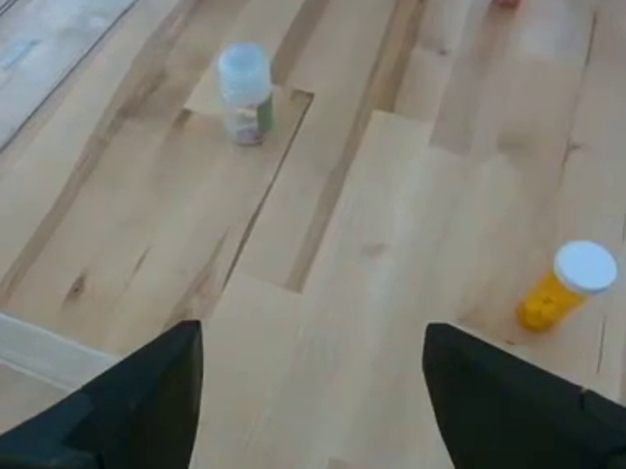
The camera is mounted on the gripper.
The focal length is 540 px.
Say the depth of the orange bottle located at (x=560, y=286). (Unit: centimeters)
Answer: 26.7 cm.
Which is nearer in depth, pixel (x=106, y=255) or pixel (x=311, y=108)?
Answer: Pixel (x=106, y=255).
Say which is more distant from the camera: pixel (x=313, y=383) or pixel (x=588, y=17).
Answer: Pixel (x=588, y=17).
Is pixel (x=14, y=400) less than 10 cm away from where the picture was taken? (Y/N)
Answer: N.
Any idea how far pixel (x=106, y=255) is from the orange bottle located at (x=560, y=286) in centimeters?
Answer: 25.3 cm.
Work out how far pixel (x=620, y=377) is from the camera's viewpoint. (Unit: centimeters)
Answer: 29.6 cm.
